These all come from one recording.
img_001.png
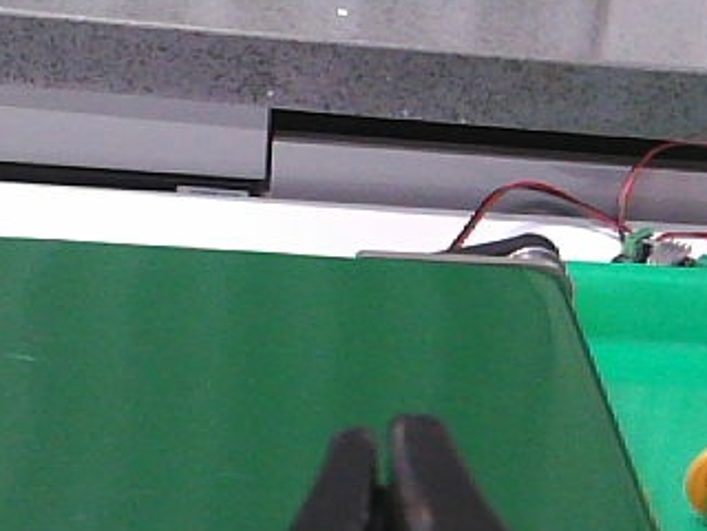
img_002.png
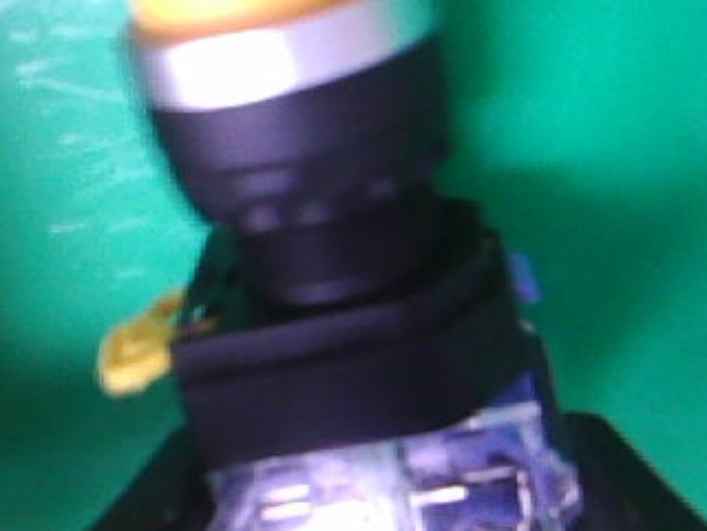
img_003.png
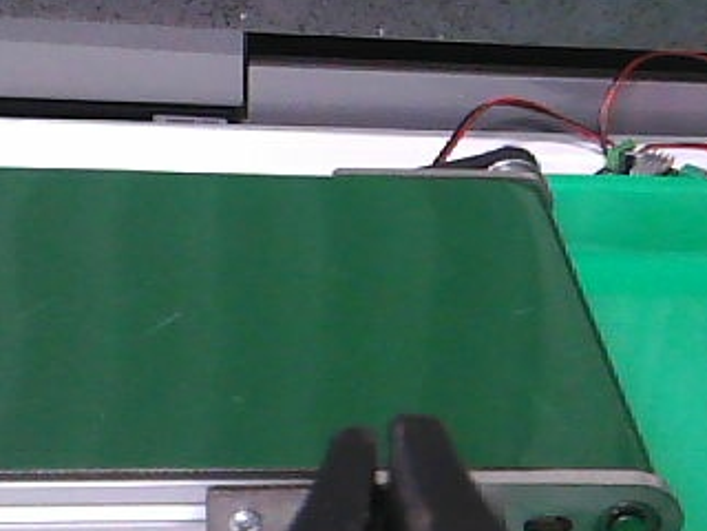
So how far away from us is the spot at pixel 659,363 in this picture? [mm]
408

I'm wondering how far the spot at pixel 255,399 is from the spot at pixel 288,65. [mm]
308

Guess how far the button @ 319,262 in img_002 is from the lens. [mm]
96

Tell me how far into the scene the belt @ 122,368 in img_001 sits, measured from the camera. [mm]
321

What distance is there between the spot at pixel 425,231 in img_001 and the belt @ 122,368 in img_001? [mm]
266

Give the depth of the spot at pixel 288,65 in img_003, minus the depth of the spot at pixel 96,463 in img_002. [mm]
419

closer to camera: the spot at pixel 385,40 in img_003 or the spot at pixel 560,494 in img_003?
spot at pixel 560,494 in img_003

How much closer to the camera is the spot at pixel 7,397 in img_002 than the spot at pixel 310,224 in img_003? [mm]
219

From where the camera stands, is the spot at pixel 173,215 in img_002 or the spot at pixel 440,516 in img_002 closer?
spot at pixel 440,516 in img_002

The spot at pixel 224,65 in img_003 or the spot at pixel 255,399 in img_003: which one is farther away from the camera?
spot at pixel 224,65 in img_003

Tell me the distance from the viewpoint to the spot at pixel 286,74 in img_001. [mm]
535

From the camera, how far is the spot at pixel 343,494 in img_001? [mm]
95

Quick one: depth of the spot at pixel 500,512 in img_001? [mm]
281

